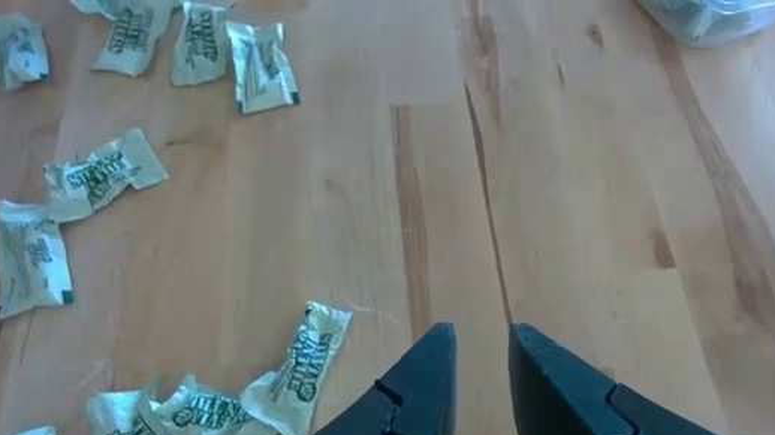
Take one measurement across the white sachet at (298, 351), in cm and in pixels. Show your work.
Real size ~ 5.4 cm
Endpoints: (271, 424), (316, 303)
Size in pixels = sqrt((316 - 271)**2 + (424 - 303)**2) = 129 px
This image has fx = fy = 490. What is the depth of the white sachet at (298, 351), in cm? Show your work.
Depth = focal length * real size / size in pixels = 490 * 5.4 / 129 = 20.5 cm
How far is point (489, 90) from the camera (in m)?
0.274
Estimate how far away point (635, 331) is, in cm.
22.3
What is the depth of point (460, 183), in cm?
25.1
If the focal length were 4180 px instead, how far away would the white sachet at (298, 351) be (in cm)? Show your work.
Depth = focal length * real size / size in pixels = 4180 * 5.4 / 129 = 175.0 cm
